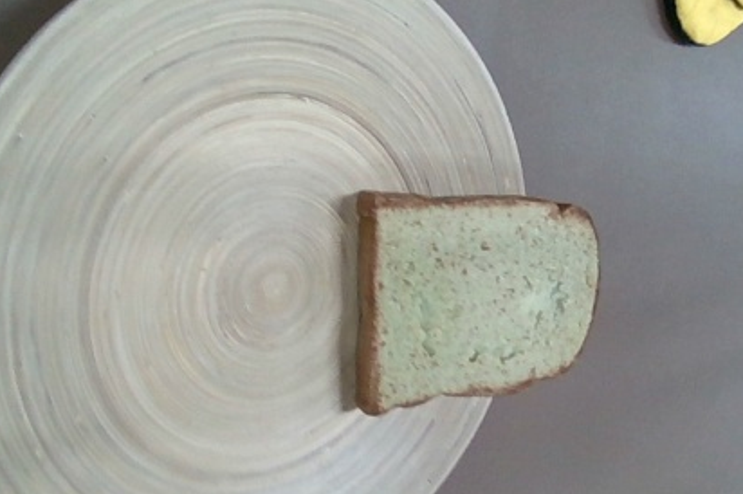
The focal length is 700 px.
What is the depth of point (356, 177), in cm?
35.1
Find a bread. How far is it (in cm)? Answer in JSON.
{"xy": [476, 283], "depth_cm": 37.5}
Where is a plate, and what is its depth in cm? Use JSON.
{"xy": [145, 309], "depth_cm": 29.9}
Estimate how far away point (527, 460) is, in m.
0.532
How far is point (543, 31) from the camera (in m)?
0.427
